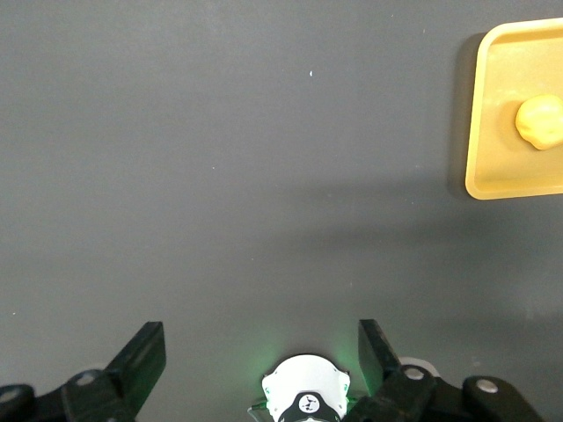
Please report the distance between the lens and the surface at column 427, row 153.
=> The camera is 0.565 m from the surface at column 427, row 153.
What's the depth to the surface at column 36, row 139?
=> Around 0.554 m.
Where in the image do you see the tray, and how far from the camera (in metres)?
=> column 502, row 171, 0.571 m
